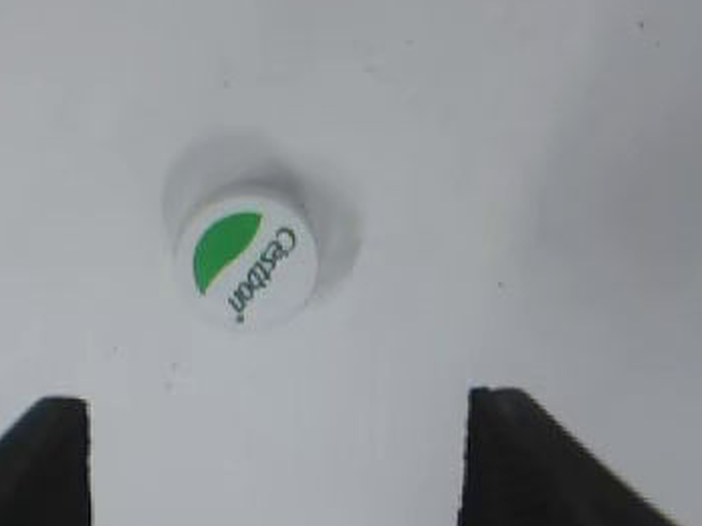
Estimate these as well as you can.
the cap real width: 2.7 cm.
depth reading for the cap: 20.1 cm.
Euclidean distance the cap @ (245,265) to the white table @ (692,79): 9.9 cm.
